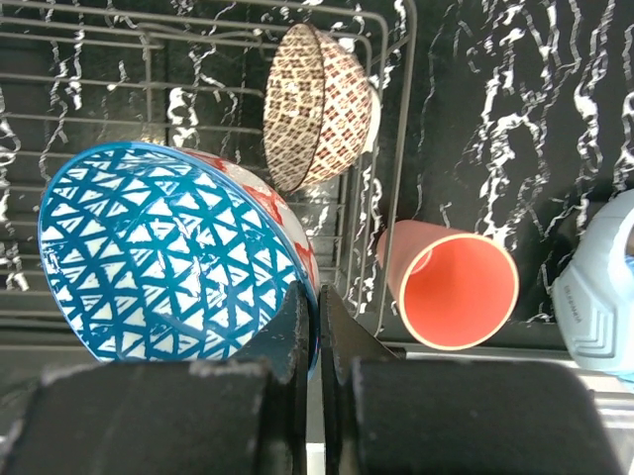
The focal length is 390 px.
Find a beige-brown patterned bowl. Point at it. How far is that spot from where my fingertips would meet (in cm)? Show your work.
Where the fingertips would meet: pixel (316, 292), depth ≈ 14.9 cm
Beige-brown patterned bowl: pixel (329, 118), depth ≈ 23.3 cm
Ahead = object depth - fingertip depth = 23.3 - 14.9 = 8.4 cm
Right of the fingertips ≈ 0.7 cm
Down from the fingertips ≈ -9.3 cm
Total distance = sqrt(ahead^2 + right^2 + down^2) = sqrt(8.4^2 + 0.7^2 + (-9.3)^2) = 12.6 cm
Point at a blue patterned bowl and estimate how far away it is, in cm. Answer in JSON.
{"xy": [168, 266], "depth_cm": 18.4}
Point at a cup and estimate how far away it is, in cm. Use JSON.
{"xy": [452, 279], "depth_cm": 34.1}
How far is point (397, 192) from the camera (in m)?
0.384
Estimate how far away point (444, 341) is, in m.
0.287
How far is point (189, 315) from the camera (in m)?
0.188
